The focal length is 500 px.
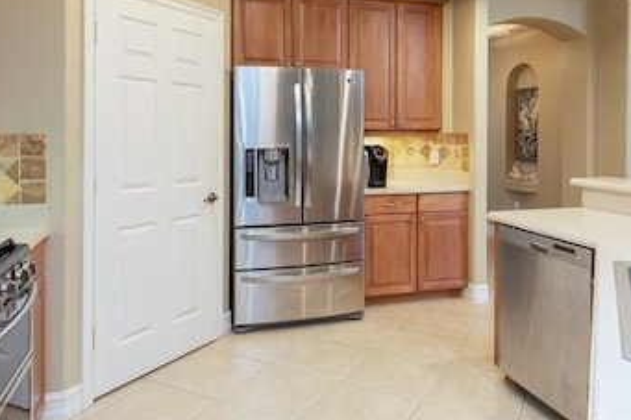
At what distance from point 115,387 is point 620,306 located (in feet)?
7.95

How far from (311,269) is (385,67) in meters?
1.69

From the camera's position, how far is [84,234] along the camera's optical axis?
250 cm

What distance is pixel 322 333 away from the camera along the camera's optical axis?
349cm

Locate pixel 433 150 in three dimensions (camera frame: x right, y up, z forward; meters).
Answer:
(1.06, 0.55, 4.37)

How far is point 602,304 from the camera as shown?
48.2 inches

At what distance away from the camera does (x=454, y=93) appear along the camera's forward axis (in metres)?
4.09

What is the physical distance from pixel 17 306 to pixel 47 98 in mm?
998

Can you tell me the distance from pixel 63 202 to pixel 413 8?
296cm

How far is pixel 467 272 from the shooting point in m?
4.11

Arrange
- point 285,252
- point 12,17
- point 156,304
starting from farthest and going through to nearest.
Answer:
point 285,252 → point 156,304 → point 12,17

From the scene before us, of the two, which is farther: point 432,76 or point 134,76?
point 432,76

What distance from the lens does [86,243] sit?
251 centimetres

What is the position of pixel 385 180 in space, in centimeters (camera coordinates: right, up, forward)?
(59, 27, 407)

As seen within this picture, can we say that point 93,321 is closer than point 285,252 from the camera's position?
Yes

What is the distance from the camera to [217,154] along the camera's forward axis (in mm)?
3162

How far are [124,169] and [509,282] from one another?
2.05m

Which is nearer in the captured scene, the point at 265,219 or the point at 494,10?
the point at 265,219

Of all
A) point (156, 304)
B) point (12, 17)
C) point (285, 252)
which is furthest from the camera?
point (285, 252)

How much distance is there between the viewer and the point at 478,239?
3962 millimetres

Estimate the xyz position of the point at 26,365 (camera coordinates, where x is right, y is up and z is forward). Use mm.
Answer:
(-1025, -534, 1927)

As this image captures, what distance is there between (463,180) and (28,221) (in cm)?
305

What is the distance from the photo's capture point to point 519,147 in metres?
6.28
